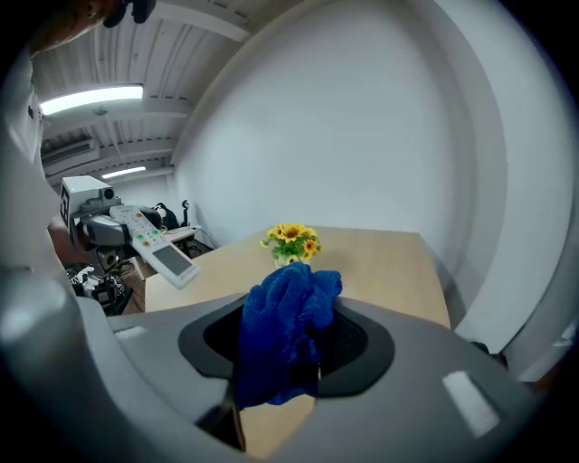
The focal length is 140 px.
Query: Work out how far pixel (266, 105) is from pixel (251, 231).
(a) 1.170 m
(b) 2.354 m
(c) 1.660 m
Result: (a)
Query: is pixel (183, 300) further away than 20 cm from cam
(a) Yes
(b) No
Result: (a)
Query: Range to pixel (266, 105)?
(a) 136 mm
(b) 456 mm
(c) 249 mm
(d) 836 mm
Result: (d)
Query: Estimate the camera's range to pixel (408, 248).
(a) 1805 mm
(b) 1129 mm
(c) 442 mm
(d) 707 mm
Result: (c)
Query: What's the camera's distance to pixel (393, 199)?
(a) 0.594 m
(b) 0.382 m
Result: (a)
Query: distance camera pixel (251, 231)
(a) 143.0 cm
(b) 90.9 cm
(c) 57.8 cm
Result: (a)
